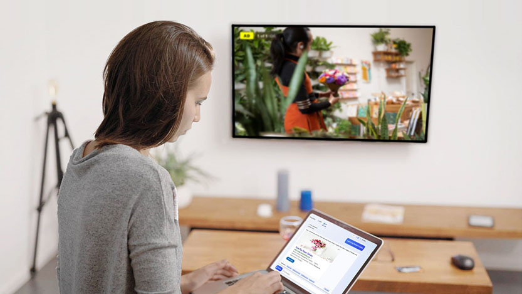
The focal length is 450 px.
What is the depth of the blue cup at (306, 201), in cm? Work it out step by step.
Opposite edges: (305, 189), (305, 212)
Physical span ≈ 14.3 cm
Apparent span = 212 - 189 = 23 px
Distance = focal length × physical span / apparent span = 450 × 14.3 / 23 = 279.8 cm
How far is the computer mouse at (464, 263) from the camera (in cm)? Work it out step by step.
Opposite edges: (450, 260), (475, 264)
Physical span ≈ 10.3 cm
Apparent span = √((475 - 450)² + (264 - 260)²) = 25 px
Distance = focal length × physical span / apparent span = 450 × 10.3 / 25 = 185.4 cm
